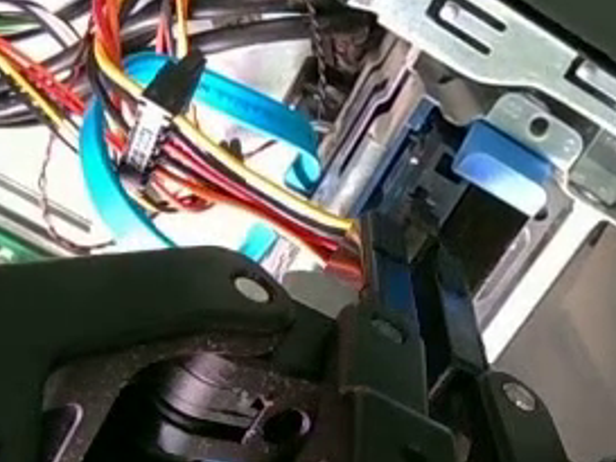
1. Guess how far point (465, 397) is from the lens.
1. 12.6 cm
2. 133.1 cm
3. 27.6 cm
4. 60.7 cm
1. 12.6 cm
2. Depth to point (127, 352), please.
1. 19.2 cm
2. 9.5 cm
2. 9.5 cm
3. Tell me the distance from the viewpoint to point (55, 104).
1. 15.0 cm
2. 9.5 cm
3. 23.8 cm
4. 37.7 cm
3. 23.8 cm
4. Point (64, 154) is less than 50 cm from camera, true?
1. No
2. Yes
2. Yes
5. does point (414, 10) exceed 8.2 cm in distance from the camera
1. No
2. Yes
2. Yes
